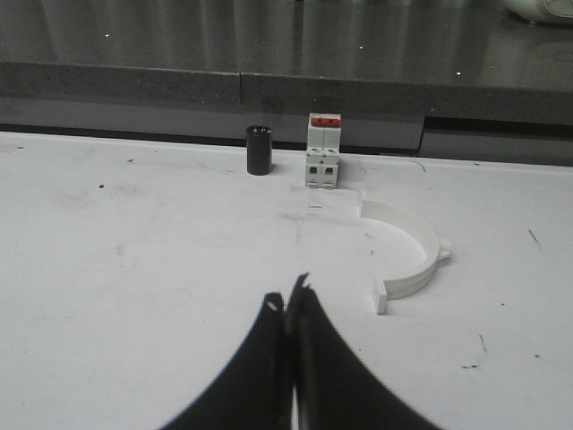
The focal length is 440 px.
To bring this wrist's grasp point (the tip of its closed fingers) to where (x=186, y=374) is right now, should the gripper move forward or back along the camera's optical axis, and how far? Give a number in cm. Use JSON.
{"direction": "forward", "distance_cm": 16.9}

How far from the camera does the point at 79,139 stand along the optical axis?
581 millimetres

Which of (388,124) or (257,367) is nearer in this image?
(257,367)

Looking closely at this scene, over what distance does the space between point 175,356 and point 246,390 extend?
0.246 m

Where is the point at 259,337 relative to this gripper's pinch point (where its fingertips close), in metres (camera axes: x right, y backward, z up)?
(-0.008, 0.027, 0.005)

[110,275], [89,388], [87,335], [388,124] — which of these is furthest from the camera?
[388,124]

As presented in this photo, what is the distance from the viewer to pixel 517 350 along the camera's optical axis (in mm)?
309

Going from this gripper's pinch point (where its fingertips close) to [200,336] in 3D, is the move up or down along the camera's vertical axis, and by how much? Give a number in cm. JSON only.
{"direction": "down", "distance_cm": 6.1}

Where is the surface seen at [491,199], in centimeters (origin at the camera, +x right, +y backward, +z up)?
(22.6, -48.4, 0.6)

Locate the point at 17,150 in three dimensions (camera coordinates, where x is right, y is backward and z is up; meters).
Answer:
(-0.328, -0.548, 0.067)

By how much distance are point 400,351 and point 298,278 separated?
99mm

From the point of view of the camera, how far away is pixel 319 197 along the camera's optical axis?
0.476 meters

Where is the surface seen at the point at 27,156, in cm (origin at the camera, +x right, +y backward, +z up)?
(-30.8, -53.5, 5.8)

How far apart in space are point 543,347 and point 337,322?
14.4 centimetres

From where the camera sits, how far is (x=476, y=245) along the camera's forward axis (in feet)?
1.352

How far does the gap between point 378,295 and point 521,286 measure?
0.131m

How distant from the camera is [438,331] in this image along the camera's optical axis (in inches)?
12.72

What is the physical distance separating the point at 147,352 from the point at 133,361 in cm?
1.0

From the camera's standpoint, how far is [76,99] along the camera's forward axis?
0.568 metres

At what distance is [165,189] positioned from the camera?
1.579 feet

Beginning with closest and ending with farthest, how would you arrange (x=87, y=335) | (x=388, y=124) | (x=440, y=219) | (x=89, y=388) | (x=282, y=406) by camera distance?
(x=282, y=406), (x=89, y=388), (x=87, y=335), (x=440, y=219), (x=388, y=124)

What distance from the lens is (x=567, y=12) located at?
800mm

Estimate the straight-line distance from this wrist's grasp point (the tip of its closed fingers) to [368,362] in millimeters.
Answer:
203

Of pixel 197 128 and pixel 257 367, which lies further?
pixel 197 128

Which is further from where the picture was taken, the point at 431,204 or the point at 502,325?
the point at 431,204

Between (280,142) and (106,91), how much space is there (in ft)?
0.733

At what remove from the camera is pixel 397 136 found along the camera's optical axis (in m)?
0.560
